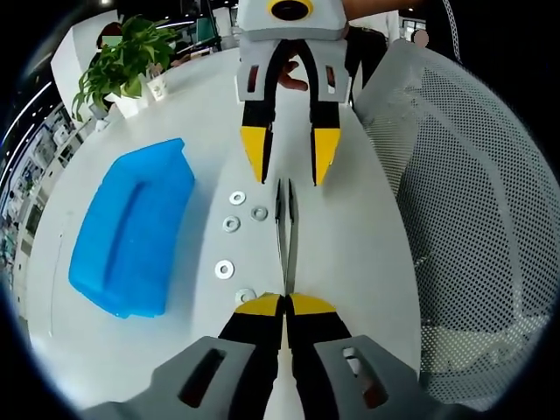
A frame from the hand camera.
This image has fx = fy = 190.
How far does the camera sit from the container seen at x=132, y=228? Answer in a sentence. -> The camera sees the container seen at x=132, y=228 at a depth of 15.9 centimeters.
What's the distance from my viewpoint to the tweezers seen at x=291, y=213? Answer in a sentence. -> The camera is separated from the tweezers seen at x=291, y=213 by 16.1 centimeters.
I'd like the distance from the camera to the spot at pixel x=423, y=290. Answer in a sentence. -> From the viewpoint of this photo, the spot at pixel x=423, y=290 is 12.8 centimeters away.
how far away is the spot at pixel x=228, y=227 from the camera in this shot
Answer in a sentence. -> The camera depth at the spot at pixel x=228, y=227 is 15.7 centimeters.
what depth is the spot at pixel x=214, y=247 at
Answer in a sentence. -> The camera sees the spot at pixel x=214, y=247 at a depth of 14.8 centimeters.
